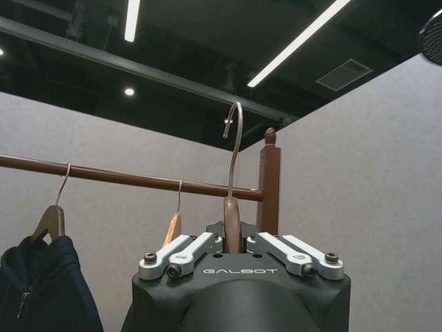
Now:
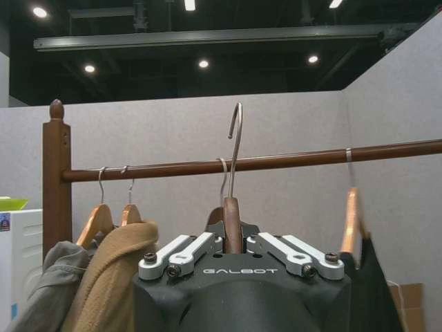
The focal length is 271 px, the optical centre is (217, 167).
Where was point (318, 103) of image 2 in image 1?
[215, 157]
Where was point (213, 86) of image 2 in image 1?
[134, 116]
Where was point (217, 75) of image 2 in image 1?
[140, 107]
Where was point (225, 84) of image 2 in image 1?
[146, 117]
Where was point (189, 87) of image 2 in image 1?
[109, 109]
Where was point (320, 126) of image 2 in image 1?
[212, 178]
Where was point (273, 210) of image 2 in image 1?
[151, 245]
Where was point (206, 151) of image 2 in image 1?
hidden
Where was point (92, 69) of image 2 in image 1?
[0, 53]
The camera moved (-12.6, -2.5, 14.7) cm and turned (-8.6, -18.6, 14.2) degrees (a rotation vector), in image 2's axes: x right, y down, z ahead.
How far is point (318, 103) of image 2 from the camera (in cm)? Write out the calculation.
Same point in image 1: (215, 157)
Lens distortion: small
With the camera's turn undone = (215, 157) rotated by (8.6, 18.6, -14.2) degrees = (298, 104)
Disparity in x = 298 - 318 = -20 px
Pixels from centre = 298 - 217 = 81 px
Depth = (focal length * move right - pixels from centre * move ahead) / disparity = (271 * (-12.6) - 81 * 14.7) / (-20) = (-3414.6 - 1190.7) / (-20) = -4605.3 / (-20) = 230.3 cm
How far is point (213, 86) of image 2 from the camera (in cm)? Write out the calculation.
Same point in image 1: (134, 116)
Lens distortion: small
With the camera's turn undone = (134, 116) rotated by (8.6, 18.6, -14.2) degrees = (208, 87)
Disparity in x = 208 - 213 = -5 px, too small to triangulate
Depth by eye: about 513.8 cm
